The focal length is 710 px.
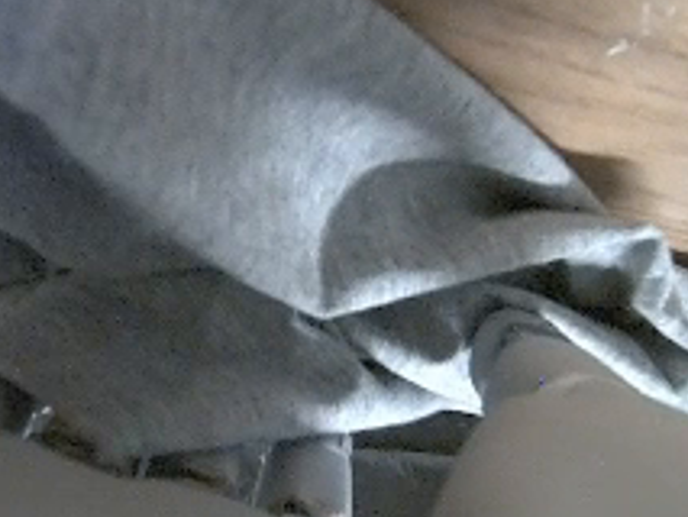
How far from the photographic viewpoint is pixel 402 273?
106 mm

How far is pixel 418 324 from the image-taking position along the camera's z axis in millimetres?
117

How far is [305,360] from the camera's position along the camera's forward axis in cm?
11.4

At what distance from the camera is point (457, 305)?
0.119 metres
